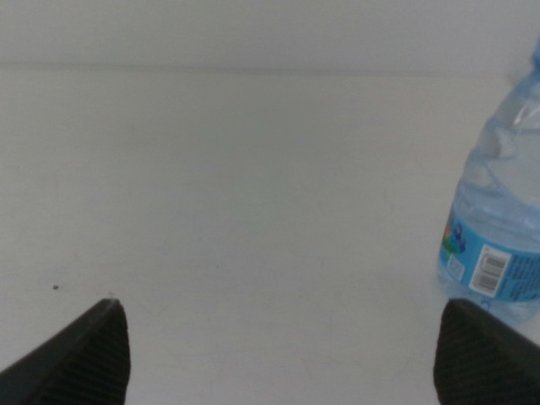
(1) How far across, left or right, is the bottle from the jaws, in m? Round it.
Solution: Right: 0.12 metres
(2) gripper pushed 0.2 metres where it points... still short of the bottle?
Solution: No
